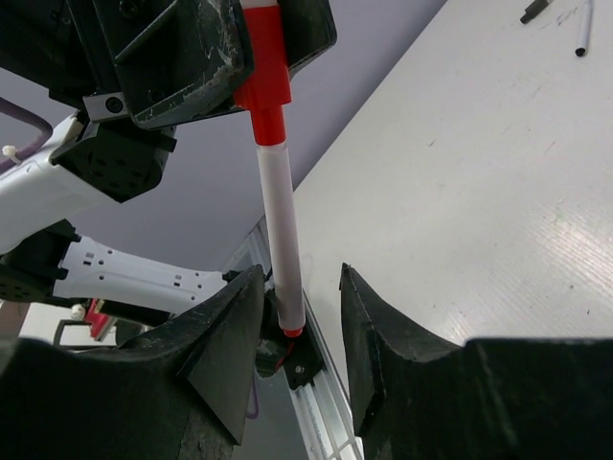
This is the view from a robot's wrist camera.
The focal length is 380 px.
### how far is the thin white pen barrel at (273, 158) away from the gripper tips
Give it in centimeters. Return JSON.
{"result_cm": 6}

